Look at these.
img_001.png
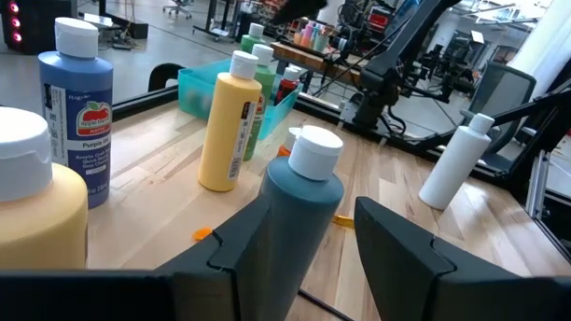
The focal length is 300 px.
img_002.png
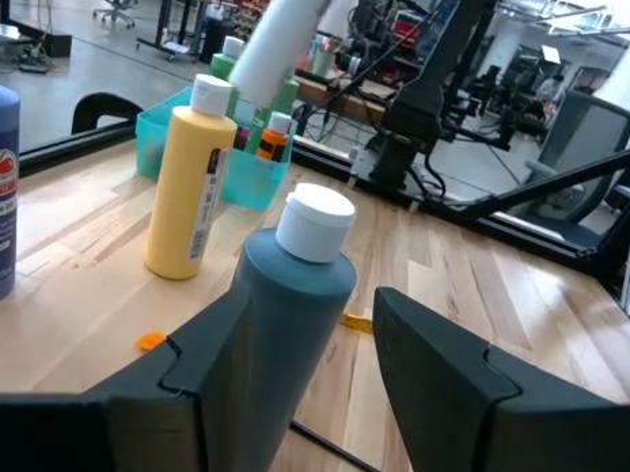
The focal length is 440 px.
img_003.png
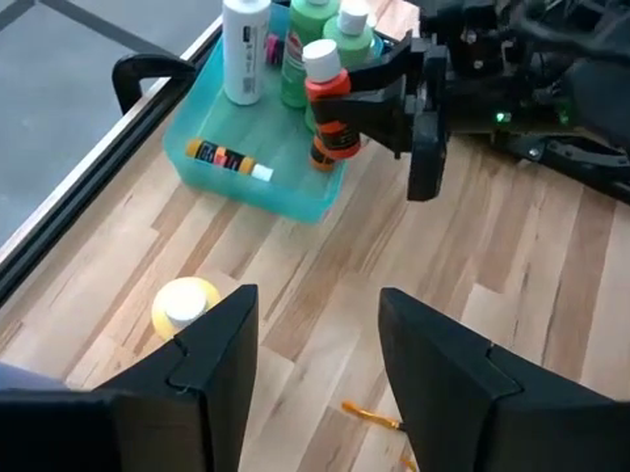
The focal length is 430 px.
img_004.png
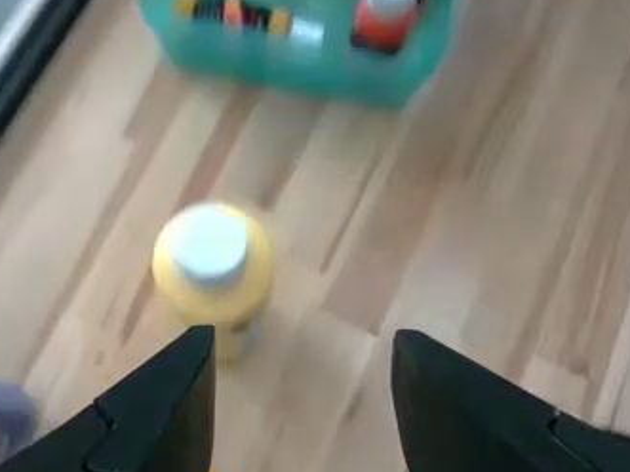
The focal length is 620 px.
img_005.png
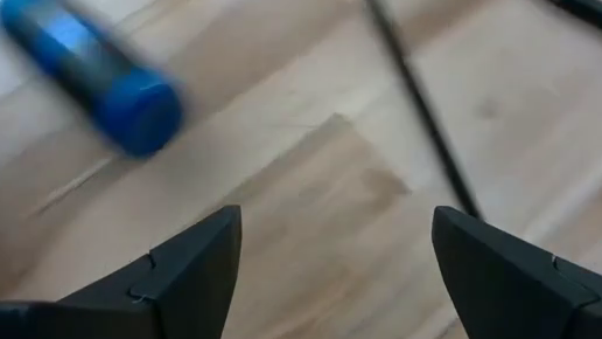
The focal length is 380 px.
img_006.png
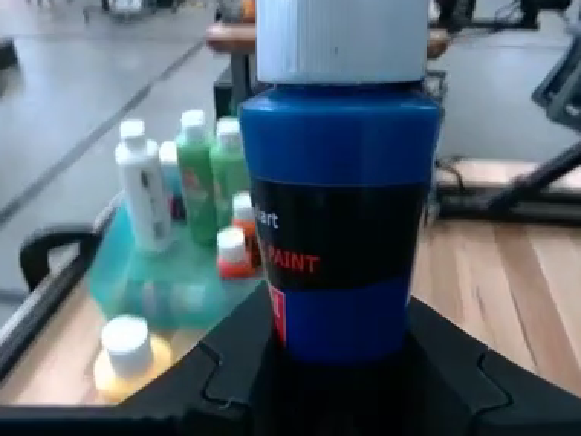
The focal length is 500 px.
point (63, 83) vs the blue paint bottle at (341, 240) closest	the blue paint bottle at (341, 240)
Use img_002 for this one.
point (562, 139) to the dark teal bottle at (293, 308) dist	2360 mm
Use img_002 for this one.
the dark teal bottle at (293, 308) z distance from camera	167 mm
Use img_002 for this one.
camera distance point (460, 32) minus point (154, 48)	-3563 mm
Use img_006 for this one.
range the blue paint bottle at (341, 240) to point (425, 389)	26 mm
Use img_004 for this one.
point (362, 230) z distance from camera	398 mm
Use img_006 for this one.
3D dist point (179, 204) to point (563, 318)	492 mm
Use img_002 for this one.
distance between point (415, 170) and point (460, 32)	241 mm
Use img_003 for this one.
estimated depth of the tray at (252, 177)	421 mm
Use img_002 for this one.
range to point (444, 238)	727 mm
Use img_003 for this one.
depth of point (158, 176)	473 mm
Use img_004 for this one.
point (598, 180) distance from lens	425 mm
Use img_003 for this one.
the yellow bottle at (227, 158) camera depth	437 mm
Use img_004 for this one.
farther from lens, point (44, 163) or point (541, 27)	point (541, 27)
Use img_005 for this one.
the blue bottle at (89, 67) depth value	137 mm
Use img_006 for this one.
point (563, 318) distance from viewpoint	527 mm
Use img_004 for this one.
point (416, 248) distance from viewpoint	398 mm
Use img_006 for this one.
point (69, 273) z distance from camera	584 mm
